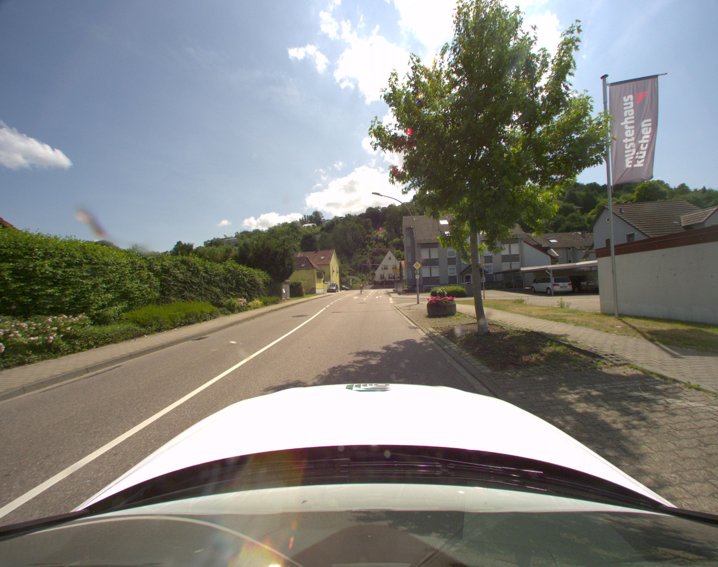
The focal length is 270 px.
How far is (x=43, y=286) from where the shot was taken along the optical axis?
6.93 m

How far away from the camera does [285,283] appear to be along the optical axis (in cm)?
2914

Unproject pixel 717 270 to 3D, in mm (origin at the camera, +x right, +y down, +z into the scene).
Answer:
(8261, -258, 6286)

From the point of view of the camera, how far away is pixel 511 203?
608cm

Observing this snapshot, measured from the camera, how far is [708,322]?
21.2 ft

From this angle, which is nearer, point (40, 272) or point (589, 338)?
point (589, 338)

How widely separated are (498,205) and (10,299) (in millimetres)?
11451

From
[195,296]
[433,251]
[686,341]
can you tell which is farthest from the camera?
[433,251]

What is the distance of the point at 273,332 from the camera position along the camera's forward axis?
30.3 feet

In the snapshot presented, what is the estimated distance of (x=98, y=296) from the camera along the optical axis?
816cm

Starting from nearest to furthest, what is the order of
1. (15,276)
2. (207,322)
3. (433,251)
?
1. (15,276)
2. (207,322)
3. (433,251)

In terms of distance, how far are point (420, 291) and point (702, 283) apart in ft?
101

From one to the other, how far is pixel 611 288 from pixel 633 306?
0.85 m

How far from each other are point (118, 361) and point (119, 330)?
2394 millimetres

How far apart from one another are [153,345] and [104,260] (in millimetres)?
3398

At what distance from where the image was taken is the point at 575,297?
20246 millimetres

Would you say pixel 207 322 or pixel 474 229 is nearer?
pixel 474 229

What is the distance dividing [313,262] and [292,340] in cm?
4594

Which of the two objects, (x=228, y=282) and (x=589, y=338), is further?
(x=228, y=282)

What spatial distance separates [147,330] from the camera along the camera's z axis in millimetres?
8979

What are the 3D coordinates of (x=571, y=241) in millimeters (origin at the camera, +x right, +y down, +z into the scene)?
(41231, -7970, 53526)

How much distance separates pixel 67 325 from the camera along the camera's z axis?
6687 millimetres

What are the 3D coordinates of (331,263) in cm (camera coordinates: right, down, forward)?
(-732, -416, 6012)
